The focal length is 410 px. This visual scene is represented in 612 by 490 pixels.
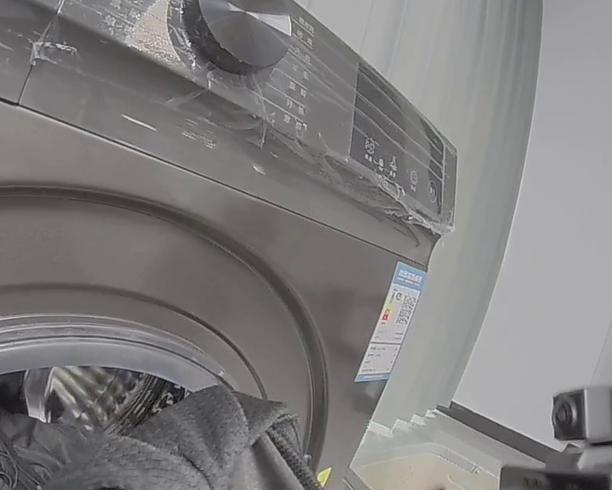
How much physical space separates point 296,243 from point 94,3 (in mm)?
180

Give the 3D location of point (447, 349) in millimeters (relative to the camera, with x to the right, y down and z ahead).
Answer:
(783, 571, 2242)

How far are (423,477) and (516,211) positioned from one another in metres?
2.08

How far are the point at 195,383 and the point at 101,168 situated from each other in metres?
0.14

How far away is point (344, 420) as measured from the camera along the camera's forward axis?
0.37 meters

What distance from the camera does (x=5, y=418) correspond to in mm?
355

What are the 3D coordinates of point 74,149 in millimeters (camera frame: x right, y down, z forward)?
(-97, -40, 151)

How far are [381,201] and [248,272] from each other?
123 mm

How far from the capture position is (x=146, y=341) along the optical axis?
0.21 metres

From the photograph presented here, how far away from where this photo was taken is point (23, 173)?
5.45 inches

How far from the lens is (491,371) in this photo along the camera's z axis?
2.47m

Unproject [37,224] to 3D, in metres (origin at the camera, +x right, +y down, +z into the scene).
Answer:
(-0.117, -0.007, 0.154)

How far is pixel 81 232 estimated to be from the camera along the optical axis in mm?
170

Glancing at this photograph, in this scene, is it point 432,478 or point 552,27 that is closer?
point 432,478

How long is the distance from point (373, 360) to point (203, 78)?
290 millimetres

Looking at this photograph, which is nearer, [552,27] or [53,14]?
[53,14]

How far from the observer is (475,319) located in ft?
8.17

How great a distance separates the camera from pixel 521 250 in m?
2.51

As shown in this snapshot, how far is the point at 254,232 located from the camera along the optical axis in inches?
9.26

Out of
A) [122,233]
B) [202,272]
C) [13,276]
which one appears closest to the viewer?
[13,276]

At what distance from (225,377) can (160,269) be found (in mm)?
90

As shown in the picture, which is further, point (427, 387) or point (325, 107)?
point (427, 387)

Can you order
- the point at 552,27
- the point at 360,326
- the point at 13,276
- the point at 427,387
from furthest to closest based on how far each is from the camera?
the point at 552,27 → the point at 427,387 → the point at 360,326 → the point at 13,276
